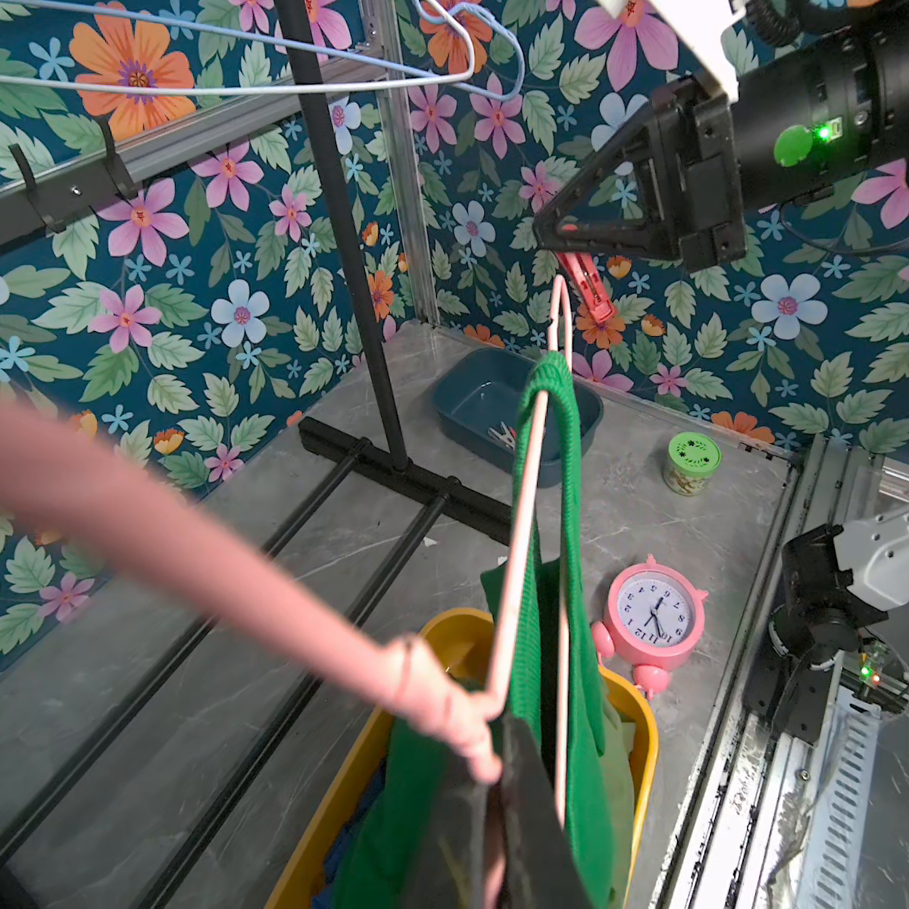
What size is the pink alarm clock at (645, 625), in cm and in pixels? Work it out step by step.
True span ≈ 11.7 cm
Endpoints: (623, 658), (682, 575)
Span in the image = sqrt((682 - 623)^2 + (658 - 575)^2) = 102 px
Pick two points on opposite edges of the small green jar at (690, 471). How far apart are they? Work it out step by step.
True span ≈ 8.2 cm
Endpoints: (686, 495), (698, 434)
Span in the image = sqrt((698 - 686)^2 + (495 - 434)^2) = 62 px
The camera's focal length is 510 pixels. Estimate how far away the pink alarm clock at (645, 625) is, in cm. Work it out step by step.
Depth = focal length * true span / span in the image = 510 * 11.7 / 102 = 58.5 cm
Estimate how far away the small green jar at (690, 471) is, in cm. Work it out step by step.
Depth = focal length * true span / span in the image = 510 * 8.2 / 62 = 67.5 cm
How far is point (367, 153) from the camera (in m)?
0.791
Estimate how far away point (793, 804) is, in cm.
47.5
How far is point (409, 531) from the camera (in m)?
0.697
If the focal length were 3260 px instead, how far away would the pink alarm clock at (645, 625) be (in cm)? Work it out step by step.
Depth = focal length * true span / span in the image = 3260 * 11.7 / 102 = 373.9 cm
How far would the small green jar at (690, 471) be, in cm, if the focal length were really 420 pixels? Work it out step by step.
Depth = focal length * true span / span in the image = 420 * 8.2 / 62 = 55.5 cm
